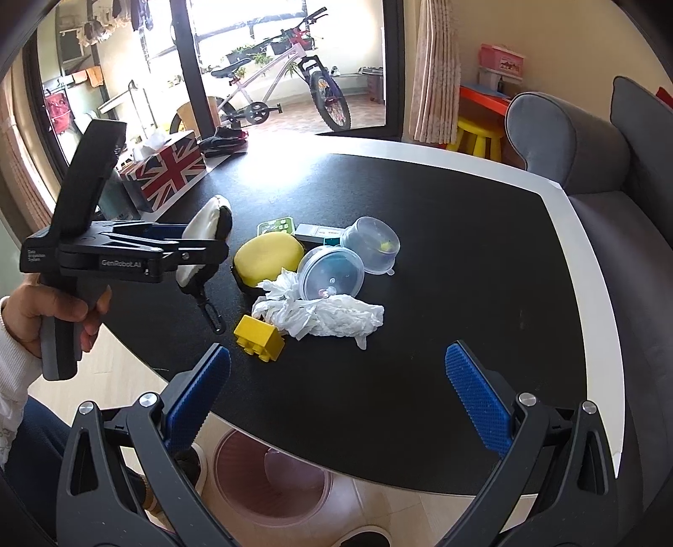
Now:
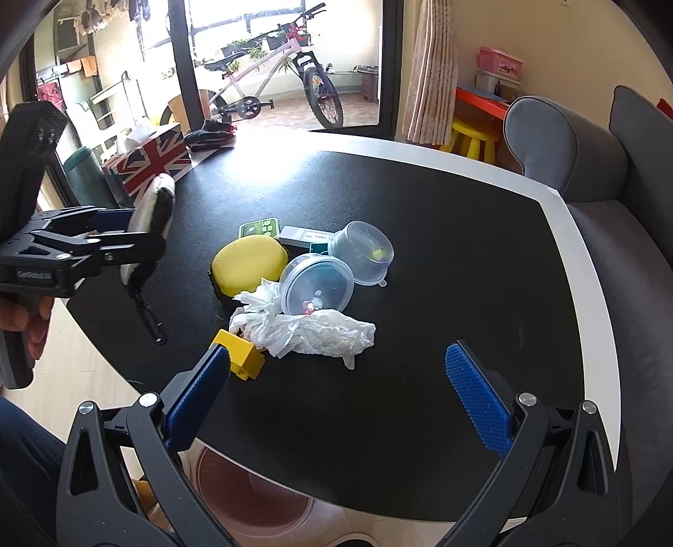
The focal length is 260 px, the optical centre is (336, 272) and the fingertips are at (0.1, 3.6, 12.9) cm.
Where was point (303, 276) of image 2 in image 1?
[318, 266]
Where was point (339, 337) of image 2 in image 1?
[352, 318]
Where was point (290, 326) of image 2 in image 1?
[307, 309]
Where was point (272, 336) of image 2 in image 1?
[292, 318]
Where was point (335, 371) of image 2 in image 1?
[348, 351]
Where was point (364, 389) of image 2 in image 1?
[375, 369]
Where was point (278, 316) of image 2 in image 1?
[296, 301]
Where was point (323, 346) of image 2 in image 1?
[338, 326]
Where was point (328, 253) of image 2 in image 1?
[340, 246]
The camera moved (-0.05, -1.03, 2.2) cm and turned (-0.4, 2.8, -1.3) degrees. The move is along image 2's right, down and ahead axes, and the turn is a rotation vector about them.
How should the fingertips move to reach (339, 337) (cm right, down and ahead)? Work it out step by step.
Same point in image 1: (352, 318)
Lens distortion: small
Corrected for the turn = (352, 318) rotated by (0.4, -2.8, 1.3) degrees = (338, 316)
Parallax in y = 316 - 337 = -21 px
Pixels from centre = 316 - 272 = 44 px
Depth = (focal length · move down - pixels from centre · move ahead) / parallax = (260 · (-1.03) - 44 · 2.2) / (-21) = (-267.8 - 96.8) / (-21) = -364.6 / (-21) = 17.4 cm
Right of the camera = (x - centre x) · depth / focal length = (339 - 336) · 17.4 / 260 = 0.2 cm
Down from the camera = (y - centre y) · depth / focal length = (337 - 272) · 17.4 / 260 = 4.3 cm
Offset = (right, down, depth) - fingertips = (0.2, 4.3, 17.4) - (0.1, 3.6, 12.9) = (0.1, 0.7, 4.5) cm
Would the fingertips close on that exact spot? no
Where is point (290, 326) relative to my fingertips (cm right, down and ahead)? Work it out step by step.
Same point in image 1: (307, 309)
Lens distortion: too large to triangulate
Estimated depth ≈ 16.7 cm
Right of the camera ≈ -3.1 cm
Down from the camera ≈ 3.6 cm
Offset = (right, down, depth) - fingertips = (-3.1, 3.6, 16.7) - (0.1, 3.6, 12.9) = (-3.2, 0.0, 3.8) cm
Would the fingertips close on that exact spot? no
